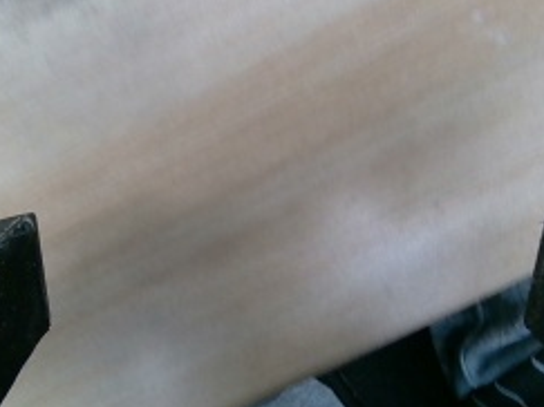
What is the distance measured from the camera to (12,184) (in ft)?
0.357

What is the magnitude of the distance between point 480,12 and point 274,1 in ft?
0.145

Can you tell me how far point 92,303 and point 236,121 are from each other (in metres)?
0.057

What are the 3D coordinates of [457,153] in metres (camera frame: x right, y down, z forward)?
(0.043, -0.012, 0.116)

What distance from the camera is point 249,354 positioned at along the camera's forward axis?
125 millimetres

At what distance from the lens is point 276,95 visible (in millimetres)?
109

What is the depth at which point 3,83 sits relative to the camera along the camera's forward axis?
103 mm

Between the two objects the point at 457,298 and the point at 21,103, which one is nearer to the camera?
the point at 21,103

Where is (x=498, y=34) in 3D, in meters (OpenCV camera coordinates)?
(0.049, -0.037, 0.110)

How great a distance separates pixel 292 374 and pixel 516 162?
3.00 inches

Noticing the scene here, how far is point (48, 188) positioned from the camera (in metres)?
0.110

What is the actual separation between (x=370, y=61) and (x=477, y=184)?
0.128 ft

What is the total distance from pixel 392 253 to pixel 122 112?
0.072 meters

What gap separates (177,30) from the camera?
104 mm

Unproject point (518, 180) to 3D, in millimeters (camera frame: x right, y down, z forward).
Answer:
(58, -5, 119)

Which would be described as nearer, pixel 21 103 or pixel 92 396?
pixel 21 103

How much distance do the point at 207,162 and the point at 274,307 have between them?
4.0 cm

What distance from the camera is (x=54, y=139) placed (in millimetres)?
107

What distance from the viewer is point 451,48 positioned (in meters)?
0.110

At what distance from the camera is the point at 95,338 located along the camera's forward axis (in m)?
0.121
